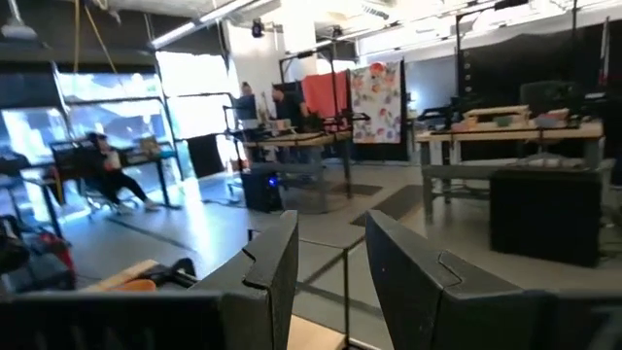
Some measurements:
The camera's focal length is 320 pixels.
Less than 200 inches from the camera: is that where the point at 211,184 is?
yes
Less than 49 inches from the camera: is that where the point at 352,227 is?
no
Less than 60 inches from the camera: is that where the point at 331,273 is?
no
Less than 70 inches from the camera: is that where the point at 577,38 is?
no
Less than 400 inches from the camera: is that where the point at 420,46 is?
yes
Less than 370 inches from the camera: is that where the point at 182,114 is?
yes
